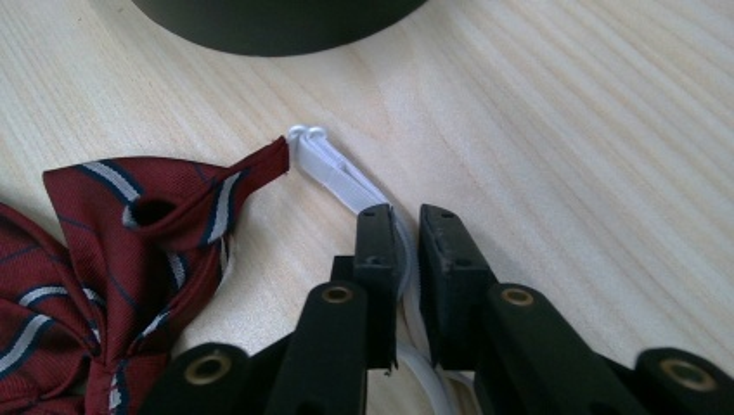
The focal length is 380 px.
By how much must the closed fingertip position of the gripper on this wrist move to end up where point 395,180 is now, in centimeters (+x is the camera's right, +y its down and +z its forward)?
(0.0, -1.5, 0.5)

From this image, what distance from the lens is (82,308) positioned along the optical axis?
0.104 metres

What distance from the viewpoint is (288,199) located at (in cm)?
11.8

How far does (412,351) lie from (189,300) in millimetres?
64

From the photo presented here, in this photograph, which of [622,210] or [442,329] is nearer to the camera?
[442,329]

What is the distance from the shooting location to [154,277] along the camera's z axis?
0.105 meters

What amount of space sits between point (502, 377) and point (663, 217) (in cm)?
8.6

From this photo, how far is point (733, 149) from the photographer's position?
0.370 ft

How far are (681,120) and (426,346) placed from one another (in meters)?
0.106

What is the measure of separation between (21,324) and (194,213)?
0.063 metres

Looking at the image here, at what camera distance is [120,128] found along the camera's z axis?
4.99 inches

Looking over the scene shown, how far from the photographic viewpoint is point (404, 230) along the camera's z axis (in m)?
0.099

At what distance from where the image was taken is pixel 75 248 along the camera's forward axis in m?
0.110

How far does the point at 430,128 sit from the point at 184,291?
0.289 ft

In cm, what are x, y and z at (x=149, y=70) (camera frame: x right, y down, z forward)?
(-7.6, -4.8, 13.1)

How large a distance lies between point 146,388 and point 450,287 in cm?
8.5

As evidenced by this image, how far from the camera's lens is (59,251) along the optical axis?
0.112m

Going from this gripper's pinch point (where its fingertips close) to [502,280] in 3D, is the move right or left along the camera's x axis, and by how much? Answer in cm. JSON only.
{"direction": "right", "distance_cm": 3.1}

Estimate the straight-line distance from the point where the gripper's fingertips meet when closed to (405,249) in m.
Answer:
0.019

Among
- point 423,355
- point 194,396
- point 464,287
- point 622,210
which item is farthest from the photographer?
point 622,210

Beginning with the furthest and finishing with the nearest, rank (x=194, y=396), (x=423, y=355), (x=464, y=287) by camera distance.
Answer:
(x=423, y=355), (x=464, y=287), (x=194, y=396)

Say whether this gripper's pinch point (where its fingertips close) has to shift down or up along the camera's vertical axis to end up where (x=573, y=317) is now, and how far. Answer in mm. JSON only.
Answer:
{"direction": "down", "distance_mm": 25}

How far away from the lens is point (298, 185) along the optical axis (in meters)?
0.119

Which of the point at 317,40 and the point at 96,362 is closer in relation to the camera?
the point at 96,362

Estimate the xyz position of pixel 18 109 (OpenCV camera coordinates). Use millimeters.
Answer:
(-122, -34, 131)

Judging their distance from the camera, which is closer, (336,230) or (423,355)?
(423,355)

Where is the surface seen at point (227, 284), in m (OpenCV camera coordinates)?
(-0.042, 0.023, 0.114)
